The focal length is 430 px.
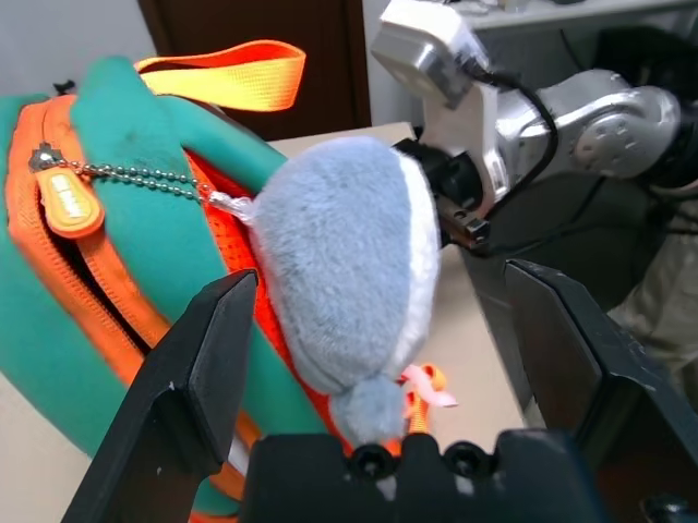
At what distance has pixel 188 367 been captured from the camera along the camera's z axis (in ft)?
0.268

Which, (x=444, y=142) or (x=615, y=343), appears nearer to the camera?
(x=615, y=343)

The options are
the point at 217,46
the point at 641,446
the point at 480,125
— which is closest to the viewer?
the point at 641,446

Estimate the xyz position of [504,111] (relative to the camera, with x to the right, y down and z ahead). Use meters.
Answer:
(0.095, -0.093, 0.261)

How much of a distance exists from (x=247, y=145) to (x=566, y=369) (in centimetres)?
13.7

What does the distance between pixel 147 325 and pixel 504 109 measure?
0.760ft

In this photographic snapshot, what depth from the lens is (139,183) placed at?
0.138 m

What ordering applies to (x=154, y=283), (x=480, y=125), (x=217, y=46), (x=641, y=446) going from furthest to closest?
(x=217, y=46)
(x=480, y=125)
(x=154, y=283)
(x=641, y=446)

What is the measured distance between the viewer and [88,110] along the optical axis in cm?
14.7

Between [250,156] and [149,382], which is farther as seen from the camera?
[250,156]

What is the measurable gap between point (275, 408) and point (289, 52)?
15.5 cm

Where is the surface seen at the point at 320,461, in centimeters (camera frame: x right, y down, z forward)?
(-0.4, 3.0, 6.6)

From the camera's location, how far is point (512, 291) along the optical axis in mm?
118

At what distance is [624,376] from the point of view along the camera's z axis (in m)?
0.074

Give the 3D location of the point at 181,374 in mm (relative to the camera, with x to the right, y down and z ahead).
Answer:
(-31, 21, 80)

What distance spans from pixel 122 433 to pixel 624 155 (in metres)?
0.316

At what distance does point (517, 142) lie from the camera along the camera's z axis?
0.260m

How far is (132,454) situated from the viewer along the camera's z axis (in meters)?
0.067

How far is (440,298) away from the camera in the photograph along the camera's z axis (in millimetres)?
390

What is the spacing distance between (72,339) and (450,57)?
0.191 metres

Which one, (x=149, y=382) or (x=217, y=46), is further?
(x=217, y=46)

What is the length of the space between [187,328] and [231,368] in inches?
0.59

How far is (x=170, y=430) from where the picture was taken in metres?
0.079
